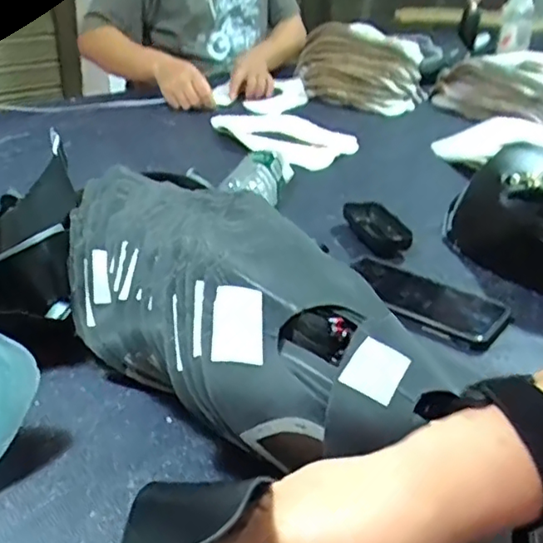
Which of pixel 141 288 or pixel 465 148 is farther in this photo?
pixel 465 148

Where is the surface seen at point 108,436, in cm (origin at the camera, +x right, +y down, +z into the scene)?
(-11.1, 11.3, 40.7)

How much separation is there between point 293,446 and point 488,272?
0.39 metres

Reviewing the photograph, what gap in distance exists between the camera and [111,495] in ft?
1.19

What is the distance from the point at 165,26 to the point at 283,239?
106.9 cm

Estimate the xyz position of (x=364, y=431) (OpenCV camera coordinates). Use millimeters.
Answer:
(52, 90, 333)

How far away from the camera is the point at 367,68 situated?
127.0cm

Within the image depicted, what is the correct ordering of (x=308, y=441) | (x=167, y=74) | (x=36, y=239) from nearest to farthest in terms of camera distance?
(x=308, y=441)
(x=36, y=239)
(x=167, y=74)

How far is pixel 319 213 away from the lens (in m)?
0.79

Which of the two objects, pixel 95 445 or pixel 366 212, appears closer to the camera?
pixel 95 445

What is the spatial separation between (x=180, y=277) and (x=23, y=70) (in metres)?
2.33

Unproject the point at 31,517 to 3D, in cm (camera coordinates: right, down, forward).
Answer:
(-14.0, 14.3, 34.8)

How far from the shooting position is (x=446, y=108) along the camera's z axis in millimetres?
1249

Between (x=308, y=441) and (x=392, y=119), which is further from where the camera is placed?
(x=392, y=119)

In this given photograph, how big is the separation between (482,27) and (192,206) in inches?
58.89

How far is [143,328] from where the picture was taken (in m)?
0.40

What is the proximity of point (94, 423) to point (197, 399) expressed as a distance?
0.348 feet

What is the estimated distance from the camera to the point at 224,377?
0.36 metres

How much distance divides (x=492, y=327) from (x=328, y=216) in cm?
29.4

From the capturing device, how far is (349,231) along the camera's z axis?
70.2 cm

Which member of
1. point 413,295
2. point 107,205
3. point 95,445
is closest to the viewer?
point 95,445

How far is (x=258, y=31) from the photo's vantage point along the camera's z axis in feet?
4.82

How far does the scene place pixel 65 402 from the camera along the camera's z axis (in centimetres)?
43.7
